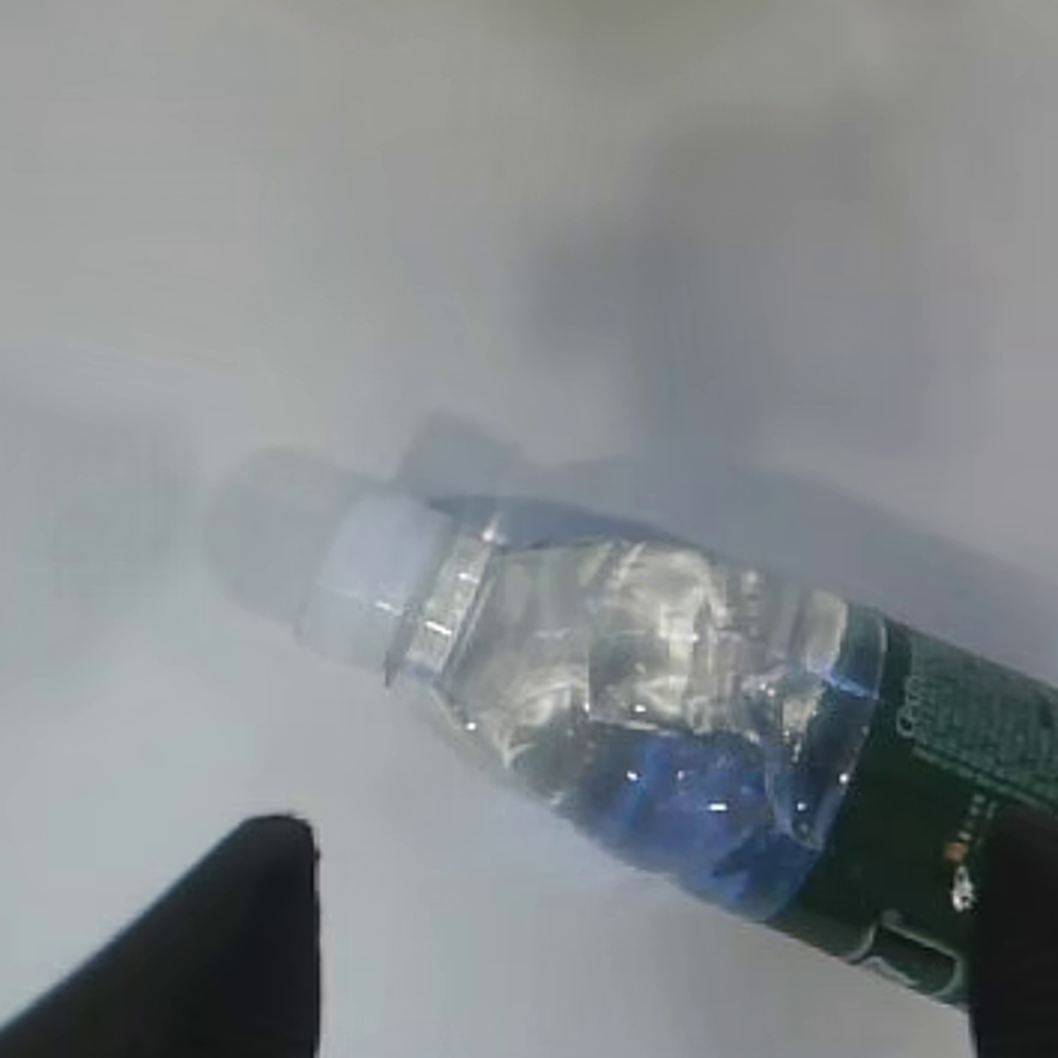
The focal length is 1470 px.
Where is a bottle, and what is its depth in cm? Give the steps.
Pixel: (784, 751)
Opposite edges: (690, 891), (817, 590)
Size in the image = sqrt((817 - 690)^2 + (891 - 590)^2) = 327 px
Physical size: about 5.7 cm
Depth = focal length * physical size / size in the image = 1470 * 5.7 / 327 = 25.6 cm
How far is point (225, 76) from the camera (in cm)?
29.9
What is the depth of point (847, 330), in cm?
30.9
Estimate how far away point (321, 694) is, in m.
0.290
